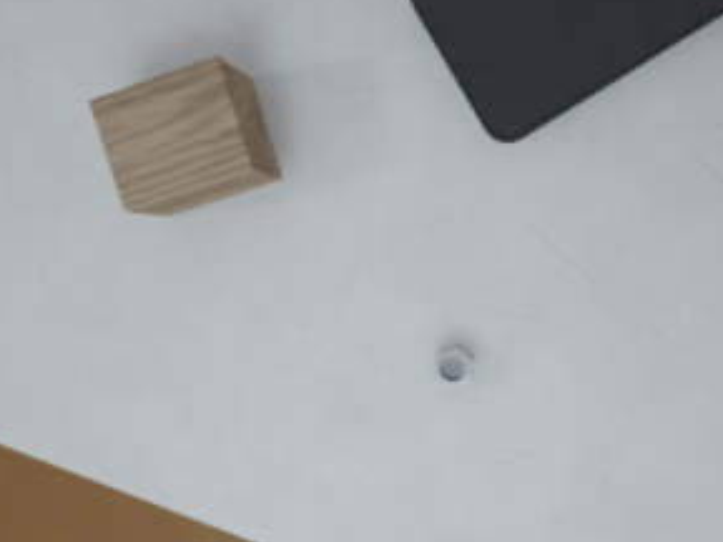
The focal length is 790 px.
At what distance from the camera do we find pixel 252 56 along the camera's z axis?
0.337 metres

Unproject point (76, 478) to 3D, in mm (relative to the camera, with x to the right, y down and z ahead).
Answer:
(-125, 92, 360)

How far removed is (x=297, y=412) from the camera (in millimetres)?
336

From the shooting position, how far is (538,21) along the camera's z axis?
30.4 cm

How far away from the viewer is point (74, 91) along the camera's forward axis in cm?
35.4

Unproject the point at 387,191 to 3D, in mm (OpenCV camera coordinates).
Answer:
(12, -32, 326)

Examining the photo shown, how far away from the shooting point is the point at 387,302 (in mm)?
327

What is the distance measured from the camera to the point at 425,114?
322 mm

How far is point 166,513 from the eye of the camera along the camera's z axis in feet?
1.153

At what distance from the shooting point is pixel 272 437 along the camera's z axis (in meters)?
0.339
